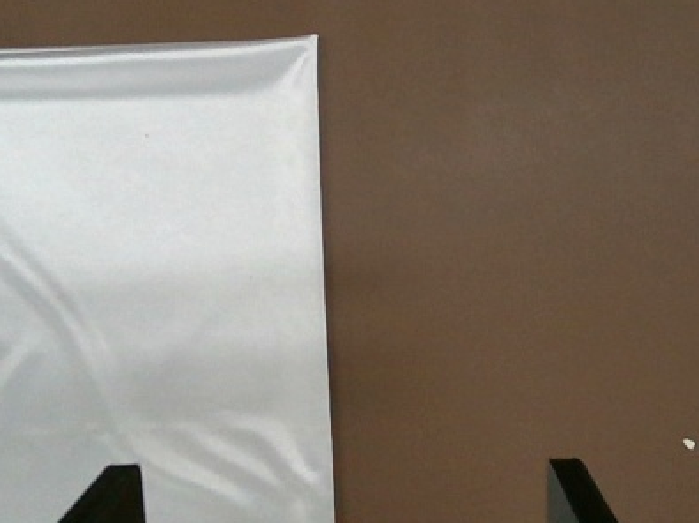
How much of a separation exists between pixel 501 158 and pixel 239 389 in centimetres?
29.9

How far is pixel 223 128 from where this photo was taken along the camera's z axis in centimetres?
58.5

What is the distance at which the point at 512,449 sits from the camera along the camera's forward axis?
585 mm

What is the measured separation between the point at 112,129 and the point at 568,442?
1.551ft

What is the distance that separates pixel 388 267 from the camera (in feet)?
1.910

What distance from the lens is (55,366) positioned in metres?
0.618

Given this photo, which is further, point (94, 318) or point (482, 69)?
point (94, 318)

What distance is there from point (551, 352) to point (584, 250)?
9.1 cm

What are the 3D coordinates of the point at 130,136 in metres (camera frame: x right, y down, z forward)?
(-0.187, -0.108, 0.594)

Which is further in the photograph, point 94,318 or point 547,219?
point 94,318

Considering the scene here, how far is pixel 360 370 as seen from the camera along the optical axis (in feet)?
1.944

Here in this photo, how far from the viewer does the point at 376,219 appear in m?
0.580

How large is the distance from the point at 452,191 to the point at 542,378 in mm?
176

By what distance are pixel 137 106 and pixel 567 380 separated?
434 millimetres

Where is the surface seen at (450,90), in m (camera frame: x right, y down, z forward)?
(0.085, -0.144, 0.563)

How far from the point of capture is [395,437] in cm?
59.4

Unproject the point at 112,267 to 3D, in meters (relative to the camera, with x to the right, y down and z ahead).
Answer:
(-0.204, 0.004, 0.605)

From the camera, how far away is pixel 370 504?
602 mm

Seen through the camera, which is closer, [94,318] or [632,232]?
[632,232]

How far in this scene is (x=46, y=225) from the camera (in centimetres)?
60.8

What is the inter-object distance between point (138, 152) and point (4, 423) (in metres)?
0.267
